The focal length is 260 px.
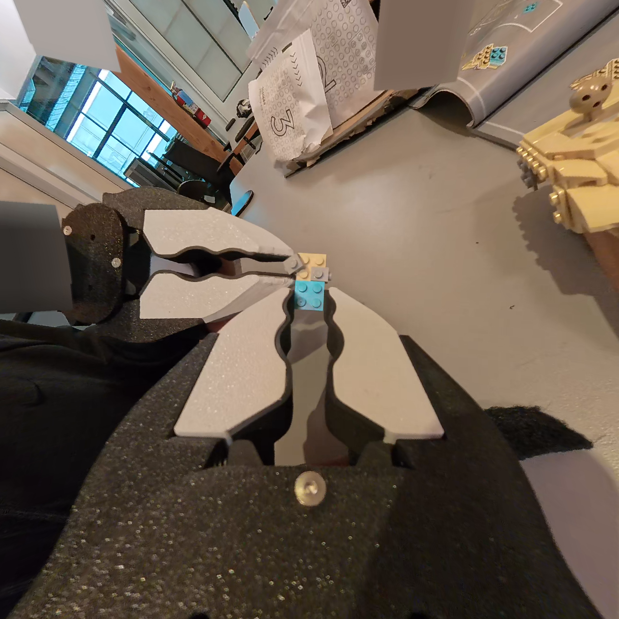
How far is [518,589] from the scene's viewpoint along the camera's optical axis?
0.128 ft

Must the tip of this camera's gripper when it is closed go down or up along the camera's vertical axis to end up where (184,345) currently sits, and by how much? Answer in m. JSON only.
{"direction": "down", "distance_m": 0.051}

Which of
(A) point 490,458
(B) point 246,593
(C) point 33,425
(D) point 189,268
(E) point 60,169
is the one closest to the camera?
(B) point 246,593

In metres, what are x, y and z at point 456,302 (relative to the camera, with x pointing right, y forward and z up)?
(0.085, 0.149, 0.004)

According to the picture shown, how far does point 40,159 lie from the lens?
268.4 centimetres

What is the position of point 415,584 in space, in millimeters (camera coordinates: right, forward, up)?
(16, 39, -41)

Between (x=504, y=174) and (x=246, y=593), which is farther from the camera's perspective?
(x=504, y=174)

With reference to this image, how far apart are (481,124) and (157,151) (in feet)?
20.089

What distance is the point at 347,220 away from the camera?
26.3 cm

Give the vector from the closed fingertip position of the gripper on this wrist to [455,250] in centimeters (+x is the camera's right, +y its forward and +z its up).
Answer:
(9.3, 2.2, 2.8)

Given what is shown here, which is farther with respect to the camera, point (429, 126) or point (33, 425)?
point (429, 126)

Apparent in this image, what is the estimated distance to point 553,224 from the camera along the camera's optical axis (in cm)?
13.4

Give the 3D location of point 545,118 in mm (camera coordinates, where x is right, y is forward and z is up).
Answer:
(146, 160, 118)

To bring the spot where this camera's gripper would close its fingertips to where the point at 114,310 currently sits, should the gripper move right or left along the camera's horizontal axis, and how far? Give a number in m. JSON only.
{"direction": "left", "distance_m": 0.115}

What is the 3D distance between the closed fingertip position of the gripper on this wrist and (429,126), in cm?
22.1

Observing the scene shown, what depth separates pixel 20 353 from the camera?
0.249m

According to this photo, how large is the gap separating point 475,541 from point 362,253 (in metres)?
0.202

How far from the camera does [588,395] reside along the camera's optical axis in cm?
9.9

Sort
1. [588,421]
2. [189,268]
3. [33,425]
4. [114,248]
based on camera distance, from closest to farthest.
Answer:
[588,421] < [114,248] < [189,268] < [33,425]

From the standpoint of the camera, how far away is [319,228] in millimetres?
293

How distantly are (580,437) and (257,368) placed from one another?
0.117 m

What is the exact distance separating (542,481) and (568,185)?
4.24 inches

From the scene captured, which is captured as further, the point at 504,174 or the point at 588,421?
the point at 504,174

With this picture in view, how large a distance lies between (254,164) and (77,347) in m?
0.555

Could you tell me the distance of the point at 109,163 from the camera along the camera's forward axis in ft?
14.090

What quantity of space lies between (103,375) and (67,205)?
3.369 metres

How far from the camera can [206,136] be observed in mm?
2532
